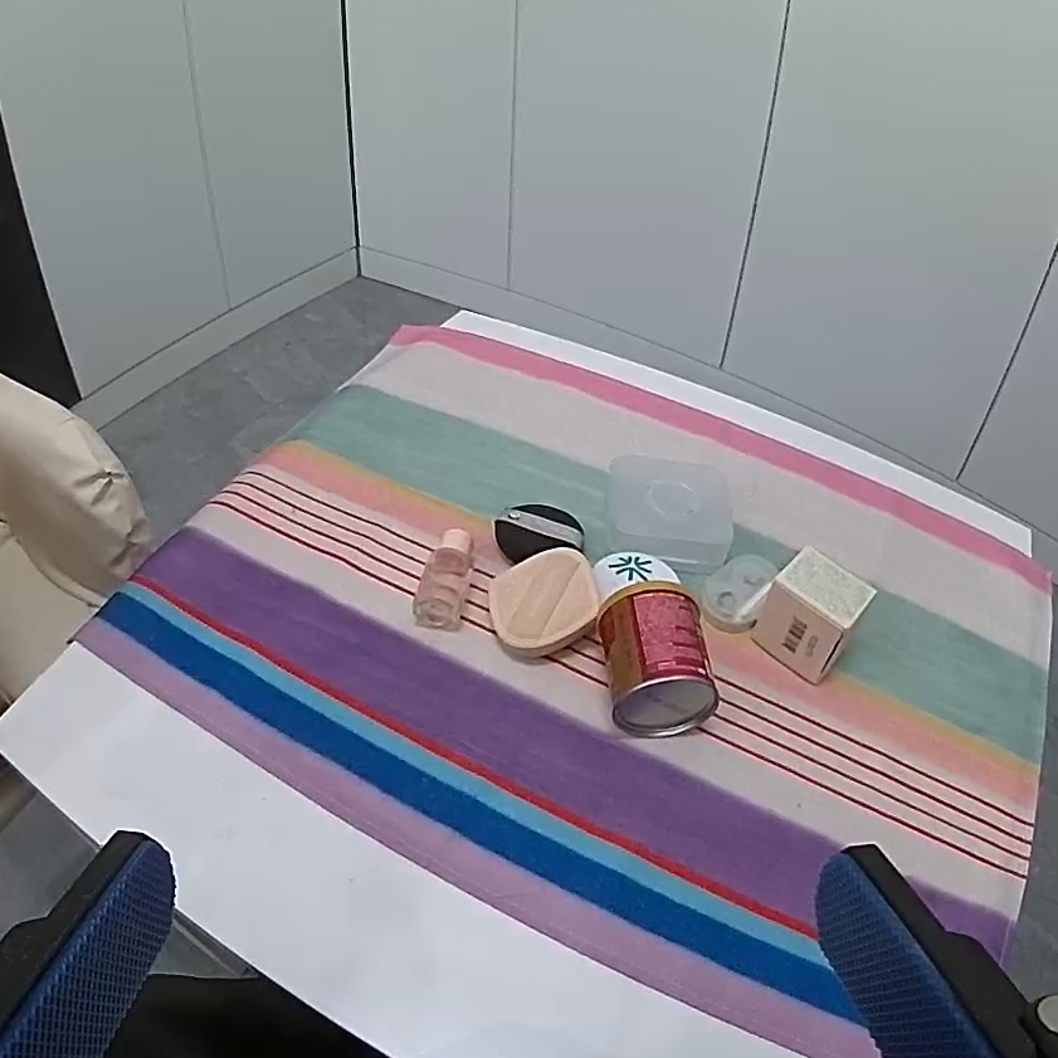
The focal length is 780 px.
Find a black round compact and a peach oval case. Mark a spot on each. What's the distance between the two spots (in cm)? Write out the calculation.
Black round compact: at (540, 529), depth ≈ 47.4 cm
Peach oval case: at (546, 604), depth ≈ 43.0 cm
Difference across the image ≈ 4.7 cm
Depth difference = 47.4 - 43.0 = 4.4 cm
Straight-line distance = √(difference across the image² + depth difference²) = √(4.7² + 4.4²) = 6.4 cm
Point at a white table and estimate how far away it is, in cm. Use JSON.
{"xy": [386, 947], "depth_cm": 32.9}
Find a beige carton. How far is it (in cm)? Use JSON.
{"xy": [815, 614], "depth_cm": 39.5}
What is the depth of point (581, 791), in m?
0.382
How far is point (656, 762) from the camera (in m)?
0.392
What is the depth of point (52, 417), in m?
0.468
